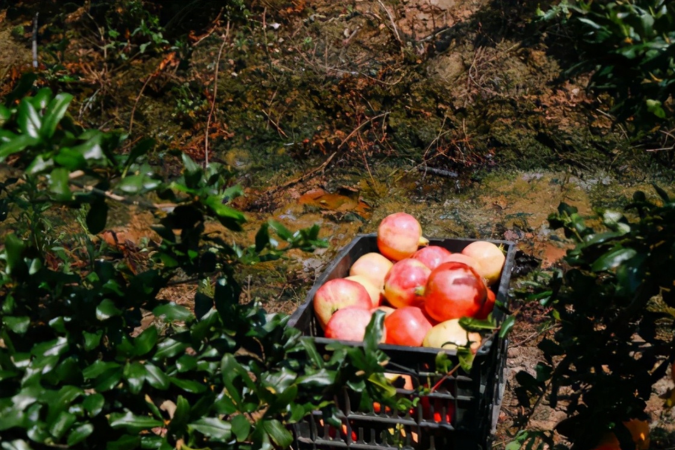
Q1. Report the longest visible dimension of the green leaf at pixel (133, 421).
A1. approximately 0.2 ft

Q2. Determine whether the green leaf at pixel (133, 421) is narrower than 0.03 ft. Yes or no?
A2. no

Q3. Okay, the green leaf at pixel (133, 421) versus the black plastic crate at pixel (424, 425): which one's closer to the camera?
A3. the green leaf

